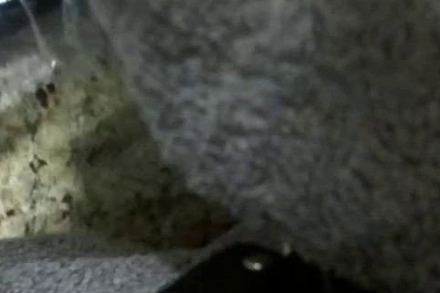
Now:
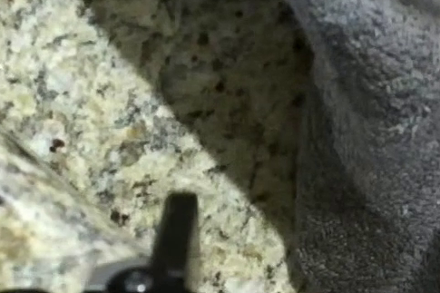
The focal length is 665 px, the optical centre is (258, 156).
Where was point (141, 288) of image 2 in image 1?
on the gripper
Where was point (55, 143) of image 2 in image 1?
out of view
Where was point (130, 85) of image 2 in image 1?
out of view
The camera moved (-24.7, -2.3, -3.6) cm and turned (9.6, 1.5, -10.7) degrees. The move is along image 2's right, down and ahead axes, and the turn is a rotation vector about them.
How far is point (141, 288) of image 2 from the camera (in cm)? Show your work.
Match in image 1: it moves with the camera, so can't triangulate
Estimated depth ≈ 11.3 cm
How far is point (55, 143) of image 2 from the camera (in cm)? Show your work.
Match in image 1: out of view, so can't triangulate
Estimated depth ≈ 27.0 cm
